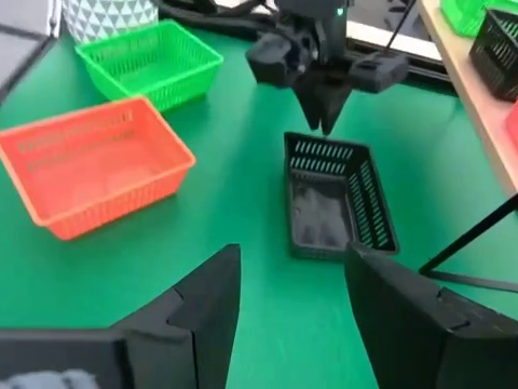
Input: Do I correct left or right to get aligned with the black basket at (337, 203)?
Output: right
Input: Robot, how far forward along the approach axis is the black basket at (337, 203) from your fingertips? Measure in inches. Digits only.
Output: 11.9
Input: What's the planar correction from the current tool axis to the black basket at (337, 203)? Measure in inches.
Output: right 3.3 and down 4.0
